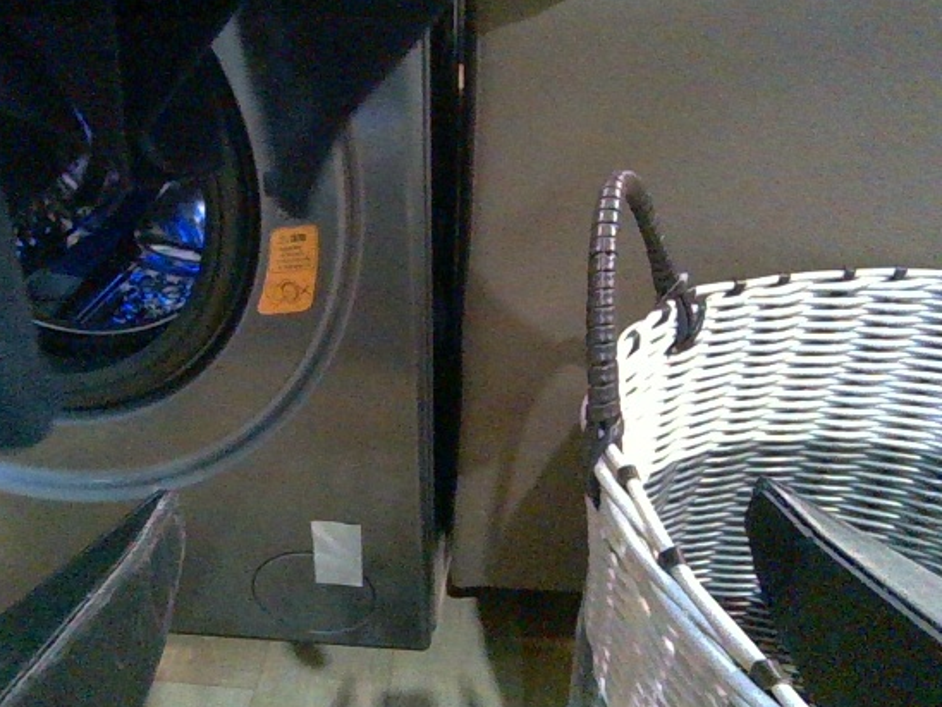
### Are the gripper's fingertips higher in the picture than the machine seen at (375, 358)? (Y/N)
N

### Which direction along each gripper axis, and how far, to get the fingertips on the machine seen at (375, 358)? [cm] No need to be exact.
left 2 centimetres, down 18 centimetres, forward 34 centimetres

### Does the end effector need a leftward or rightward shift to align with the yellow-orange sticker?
left

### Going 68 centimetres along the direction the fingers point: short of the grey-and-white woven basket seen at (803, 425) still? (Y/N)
N

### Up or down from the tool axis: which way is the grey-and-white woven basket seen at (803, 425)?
down

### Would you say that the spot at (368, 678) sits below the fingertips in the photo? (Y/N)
Y

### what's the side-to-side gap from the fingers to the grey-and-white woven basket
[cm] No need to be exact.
right 27 centimetres

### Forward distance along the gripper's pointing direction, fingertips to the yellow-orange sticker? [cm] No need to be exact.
about 34 centimetres

